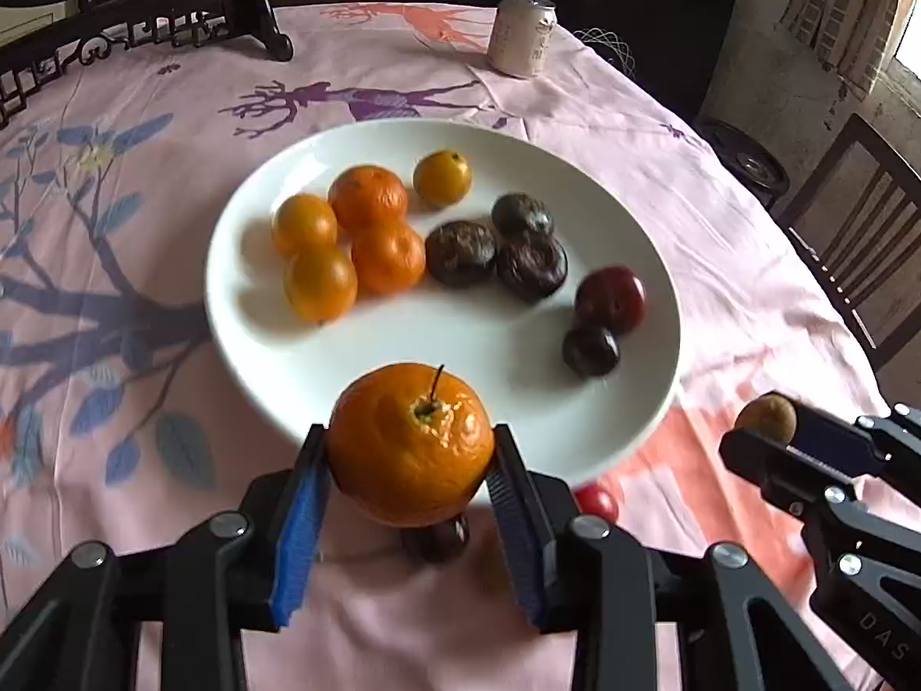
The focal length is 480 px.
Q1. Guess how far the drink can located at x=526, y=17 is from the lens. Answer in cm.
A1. 41.3 cm

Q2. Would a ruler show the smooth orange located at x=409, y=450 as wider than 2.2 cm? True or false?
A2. True

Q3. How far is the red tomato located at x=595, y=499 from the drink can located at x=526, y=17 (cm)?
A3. 44.8 cm

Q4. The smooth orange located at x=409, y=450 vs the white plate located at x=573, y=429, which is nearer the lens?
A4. The smooth orange

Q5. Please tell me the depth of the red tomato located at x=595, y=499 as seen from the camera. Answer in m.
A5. 0.179 m

